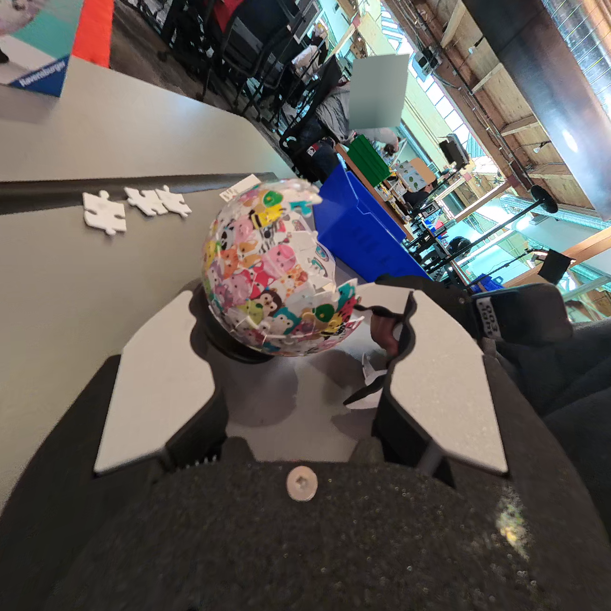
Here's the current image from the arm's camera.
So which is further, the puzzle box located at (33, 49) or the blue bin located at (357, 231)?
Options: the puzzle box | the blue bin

the blue bin

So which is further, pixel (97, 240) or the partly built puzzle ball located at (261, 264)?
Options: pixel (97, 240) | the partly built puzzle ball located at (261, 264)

pixel (97, 240)

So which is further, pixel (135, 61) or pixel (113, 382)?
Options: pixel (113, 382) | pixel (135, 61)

pixel (135, 61)

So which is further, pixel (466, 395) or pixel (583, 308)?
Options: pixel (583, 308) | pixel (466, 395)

pixel (583, 308)

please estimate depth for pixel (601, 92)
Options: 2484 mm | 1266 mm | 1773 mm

2484 mm

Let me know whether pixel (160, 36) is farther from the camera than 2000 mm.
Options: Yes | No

Yes

